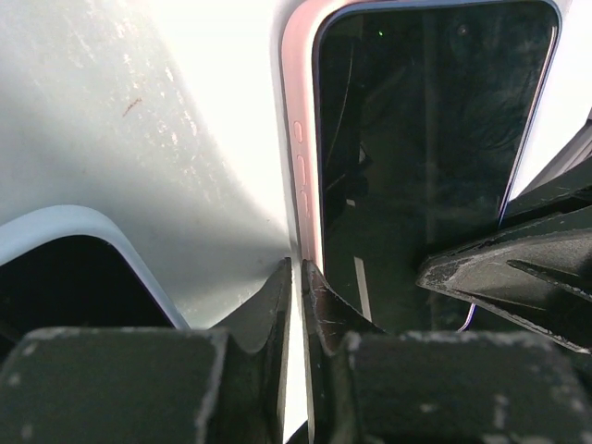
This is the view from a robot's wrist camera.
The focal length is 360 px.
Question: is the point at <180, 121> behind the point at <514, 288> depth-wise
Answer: nope

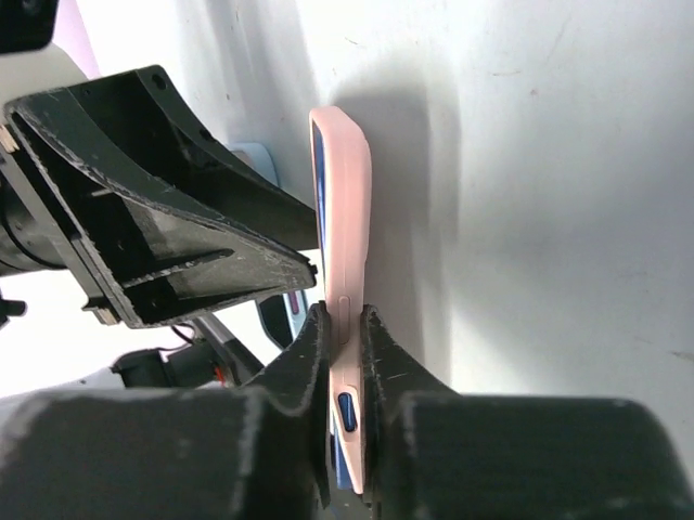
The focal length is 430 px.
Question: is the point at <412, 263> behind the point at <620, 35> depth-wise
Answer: yep

